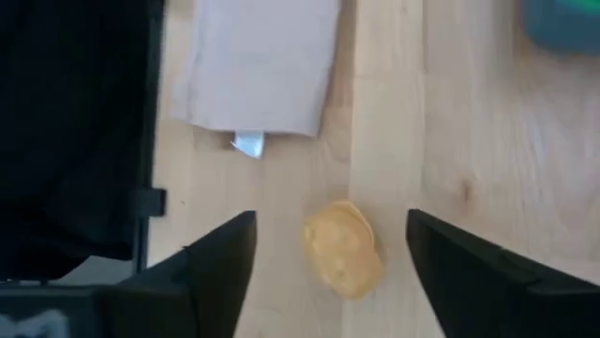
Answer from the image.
left or right of the jaws: the tan-orange toy fruit near (x=338, y=231)
right

What's the remaining forward stroke to the tan-orange toy fruit near (x=338, y=231)? Answer in millimetres. Number only.
63

